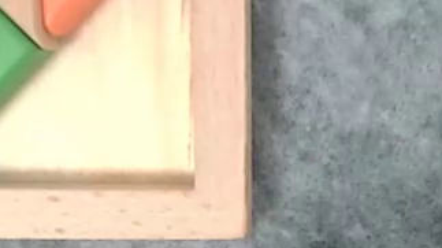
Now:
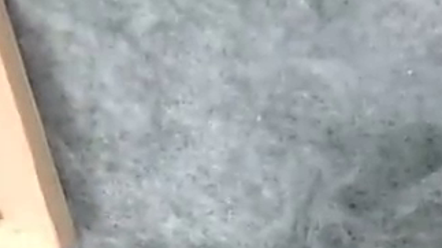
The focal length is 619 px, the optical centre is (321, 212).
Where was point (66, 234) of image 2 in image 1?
[249, 220]
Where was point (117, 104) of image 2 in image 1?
[330, 93]
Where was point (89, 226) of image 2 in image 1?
[264, 212]
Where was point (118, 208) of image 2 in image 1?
[299, 201]
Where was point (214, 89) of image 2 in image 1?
[435, 104]
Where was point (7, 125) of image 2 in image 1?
[228, 93]
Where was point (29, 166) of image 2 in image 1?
[239, 142]
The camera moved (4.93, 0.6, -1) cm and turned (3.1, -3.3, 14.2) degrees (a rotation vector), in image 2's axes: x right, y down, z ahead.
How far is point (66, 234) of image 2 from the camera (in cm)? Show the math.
Same point in image 1: (249, 220)
Lens distortion: small
Without the rotation = (249, 220) rotated by (-3.1, 3.3, -14.2) degrees = (293, 266)
Parallax in x = 293 - 66 = 227 px
Pixels from centre = 293 - 321 = -28 px
Depth = (focal length * move right - pixels from centre * move ahead) / parallax = (619 * 4.93 - (-28) * (-1)) / 227 = (3051.67 - 28) / 227 = 3023.67 / 227 = 13.3 cm
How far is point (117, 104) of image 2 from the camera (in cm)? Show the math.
Same point in image 1: (330, 93)
Lens distortion: small
Without the rotation = (330, 93) rotated by (-3.1, 3.3, -14.2) degrees = (340, 124)
Parallax in x = 340 - 117 = 223 px
Pixels from centre = 340 - 321 = 19 px
Depth = (focal length * move right - pixels from centre * move ahead) / parallax = (619 * 4.93 - 19 * (-1)) / 223 = (3051.67 - (-19)) / 223 = 3070.67 / 223 = 13.8 cm
